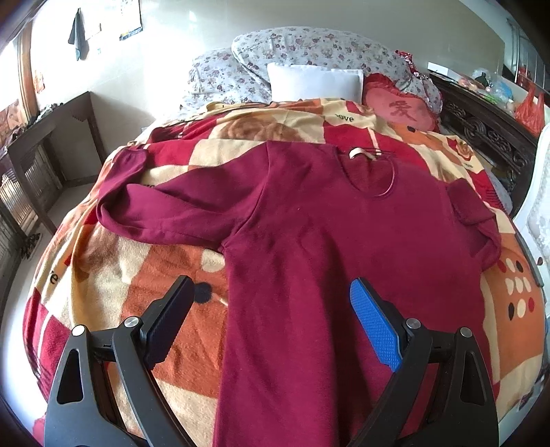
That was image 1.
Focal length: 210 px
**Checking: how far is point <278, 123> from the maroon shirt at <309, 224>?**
Measured point to point, point <278, 123> and the maroon shirt at <309, 224> are 27.8 cm apart.

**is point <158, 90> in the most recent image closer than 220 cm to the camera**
yes

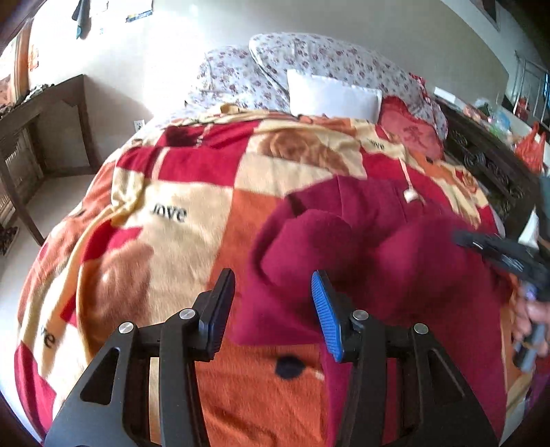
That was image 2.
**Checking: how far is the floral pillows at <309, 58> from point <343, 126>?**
Between the floral pillows at <309, 58> and point <343, 126>, the distance is 46.6 cm.

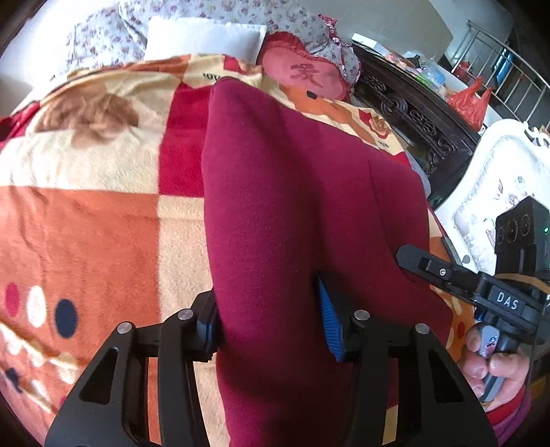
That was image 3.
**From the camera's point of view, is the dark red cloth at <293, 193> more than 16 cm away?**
no

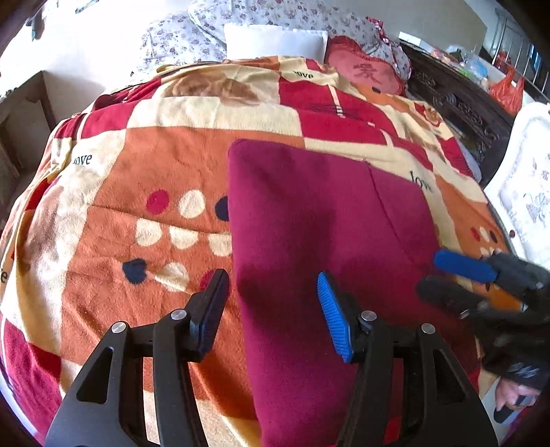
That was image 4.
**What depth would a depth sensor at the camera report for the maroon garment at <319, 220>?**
From the lens, the maroon garment at <319, 220> is about 16.0 cm away.

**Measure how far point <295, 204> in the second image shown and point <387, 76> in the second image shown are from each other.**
Straight-line distance, point <295, 204> in the second image shown to point <387, 76> in the second image shown: 96.5 cm.

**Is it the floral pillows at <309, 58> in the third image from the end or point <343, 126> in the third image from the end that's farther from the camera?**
For the floral pillows at <309, 58> in the third image from the end versus point <343, 126> in the third image from the end, the deeper object is the floral pillows at <309, 58> in the third image from the end.

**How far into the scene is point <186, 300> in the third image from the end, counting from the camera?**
Point <186, 300> in the third image from the end is at a depth of 18.3 cm.

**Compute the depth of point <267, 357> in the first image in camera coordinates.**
The photo places point <267, 357> in the first image at a depth of 16.3 cm.

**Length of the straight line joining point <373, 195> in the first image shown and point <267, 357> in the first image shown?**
A straight line from point <373, 195> in the first image shown to point <267, 357> in the first image shown would be 25.5 cm long.

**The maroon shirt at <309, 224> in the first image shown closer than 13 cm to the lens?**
no

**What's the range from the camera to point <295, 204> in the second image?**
Point <295, 204> in the second image lies at roughly 24.4 cm from the camera.

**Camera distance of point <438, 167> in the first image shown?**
Looking through the camera, point <438, 167> in the first image shown is about 40.6 cm away.

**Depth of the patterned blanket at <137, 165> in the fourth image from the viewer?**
The z-distance from the camera to the patterned blanket at <137, 165> in the fourth image is 22.9 cm.

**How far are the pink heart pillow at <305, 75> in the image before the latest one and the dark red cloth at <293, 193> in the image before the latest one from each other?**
The estimated distance from the dark red cloth at <293, 193> in the image before the latest one to the pink heart pillow at <305, 75> in the image before the latest one is 74.4 cm.

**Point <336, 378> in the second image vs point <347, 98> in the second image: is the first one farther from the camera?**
no

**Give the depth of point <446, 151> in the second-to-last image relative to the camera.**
The distance between the lens and point <446, 151> in the second-to-last image is 67.2 cm.

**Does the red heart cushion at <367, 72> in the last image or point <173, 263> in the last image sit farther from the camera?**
Comparing the red heart cushion at <367, 72> in the last image with point <173, 263> in the last image, the object at greater depth is the red heart cushion at <367, 72> in the last image.

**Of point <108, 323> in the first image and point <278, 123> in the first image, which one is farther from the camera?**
In terms of distance to the camera, between point <278, 123> in the first image and point <108, 323> in the first image the larger belongs to point <278, 123> in the first image.

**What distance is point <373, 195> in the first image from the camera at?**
Seen from the camera, point <373, 195> in the first image lies at a depth of 28.6 cm.

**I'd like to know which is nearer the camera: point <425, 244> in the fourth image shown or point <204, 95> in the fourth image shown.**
Looking at point <425, 244> in the fourth image shown and point <204, 95> in the fourth image shown, the camera sits closer to point <425, 244> in the fourth image shown.

